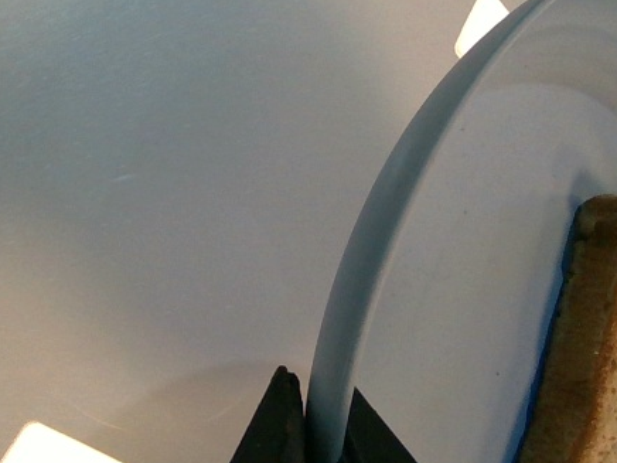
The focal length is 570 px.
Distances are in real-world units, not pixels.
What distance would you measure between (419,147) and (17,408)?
21.6cm

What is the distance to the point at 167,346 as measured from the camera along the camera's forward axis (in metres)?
0.264

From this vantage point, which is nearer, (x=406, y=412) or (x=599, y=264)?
(x=406, y=412)

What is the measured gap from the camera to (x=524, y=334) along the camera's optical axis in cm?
14.6

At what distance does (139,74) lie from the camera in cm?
26.6

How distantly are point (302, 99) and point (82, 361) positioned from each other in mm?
181

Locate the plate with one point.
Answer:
[442, 201]

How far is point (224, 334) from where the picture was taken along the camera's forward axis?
0.923 ft

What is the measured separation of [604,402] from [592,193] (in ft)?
0.191

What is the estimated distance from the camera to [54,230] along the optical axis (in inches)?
9.42

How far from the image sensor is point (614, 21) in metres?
0.146

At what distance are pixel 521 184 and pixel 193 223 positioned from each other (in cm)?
17.2

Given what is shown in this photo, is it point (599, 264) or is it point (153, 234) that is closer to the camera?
point (599, 264)

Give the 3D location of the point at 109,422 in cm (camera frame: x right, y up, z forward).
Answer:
(-9.1, -8.7, 24.6)

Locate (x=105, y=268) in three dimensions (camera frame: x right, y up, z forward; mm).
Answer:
(-93, -17, 251)

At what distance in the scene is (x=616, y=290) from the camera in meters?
0.146

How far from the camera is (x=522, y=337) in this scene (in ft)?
0.476

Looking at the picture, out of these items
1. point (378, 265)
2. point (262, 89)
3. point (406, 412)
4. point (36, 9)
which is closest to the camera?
point (378, 265)
